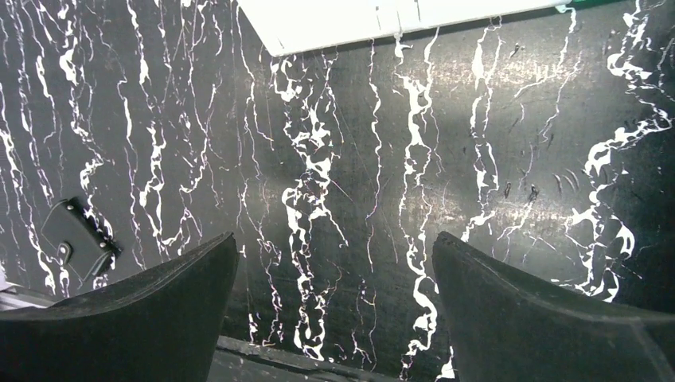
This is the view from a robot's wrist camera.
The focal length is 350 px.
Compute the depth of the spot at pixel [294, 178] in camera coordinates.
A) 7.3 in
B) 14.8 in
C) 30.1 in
B)
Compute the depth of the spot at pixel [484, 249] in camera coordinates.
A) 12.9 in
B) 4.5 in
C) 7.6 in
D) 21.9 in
A)
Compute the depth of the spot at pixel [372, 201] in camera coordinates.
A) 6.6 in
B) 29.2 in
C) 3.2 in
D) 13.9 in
D)
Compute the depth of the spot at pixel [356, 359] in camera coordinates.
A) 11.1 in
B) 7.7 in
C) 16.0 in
C)
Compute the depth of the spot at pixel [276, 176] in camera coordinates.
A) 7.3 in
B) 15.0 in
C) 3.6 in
B)
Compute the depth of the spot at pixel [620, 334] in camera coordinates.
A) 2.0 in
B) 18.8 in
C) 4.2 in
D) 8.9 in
A)
